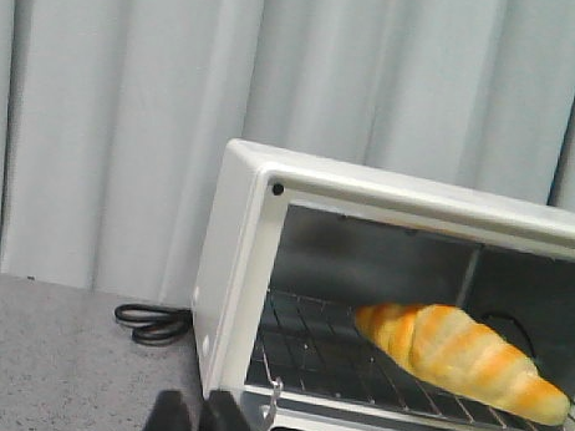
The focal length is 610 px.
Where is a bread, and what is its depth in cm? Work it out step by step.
Pixel: (436, 341)
Edges: (447, 390), (480, 324)
Span in the image = sqrt((480 - 447)**2 + (390 - 324)**2) = 74 px
Real span ~ 5.5 cm
Distance from the camera = focal length * real span / span in the image = 610 * 5.5 / 74 = 45.3 cm
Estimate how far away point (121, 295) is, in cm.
70.5
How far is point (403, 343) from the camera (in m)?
0.44
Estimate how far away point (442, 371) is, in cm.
42.8
